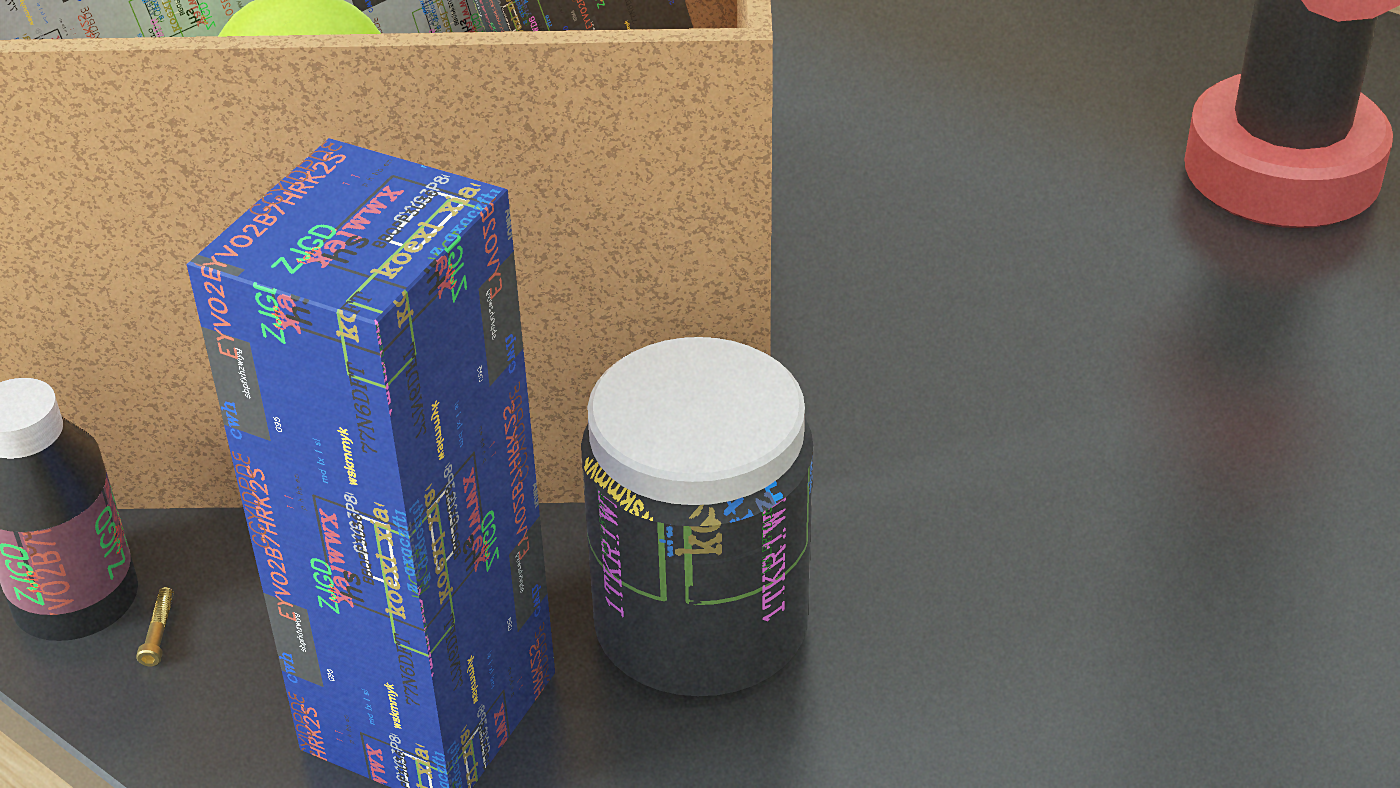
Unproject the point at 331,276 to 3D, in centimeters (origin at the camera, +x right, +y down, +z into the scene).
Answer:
(-10.7, -3.4, 57.8)

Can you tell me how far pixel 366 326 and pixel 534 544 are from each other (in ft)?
0.536

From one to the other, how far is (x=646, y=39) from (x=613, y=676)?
9.49 inches

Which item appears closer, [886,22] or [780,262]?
[780,262]

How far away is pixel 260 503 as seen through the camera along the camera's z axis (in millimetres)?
645

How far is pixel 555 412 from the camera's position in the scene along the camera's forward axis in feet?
2.613

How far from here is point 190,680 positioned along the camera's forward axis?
76.0 cm

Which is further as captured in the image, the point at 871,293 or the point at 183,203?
the point at 871,293

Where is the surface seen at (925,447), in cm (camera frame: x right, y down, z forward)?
(9.7, 2.3, 85.1)

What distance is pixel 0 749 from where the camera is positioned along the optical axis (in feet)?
5.477

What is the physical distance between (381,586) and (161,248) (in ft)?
0.599

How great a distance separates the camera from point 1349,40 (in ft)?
3.007

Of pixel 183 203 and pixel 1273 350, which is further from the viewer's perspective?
pixel 1273 350

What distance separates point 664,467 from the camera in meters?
0.676

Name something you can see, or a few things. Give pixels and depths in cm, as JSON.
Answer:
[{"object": "bolt", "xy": [156, 630], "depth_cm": 76.9}, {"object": "bottle", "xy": [57, 521], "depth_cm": 73.8}]

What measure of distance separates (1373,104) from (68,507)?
64.5 centimetres

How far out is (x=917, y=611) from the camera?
2.559 feet

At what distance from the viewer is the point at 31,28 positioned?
769 millimetres
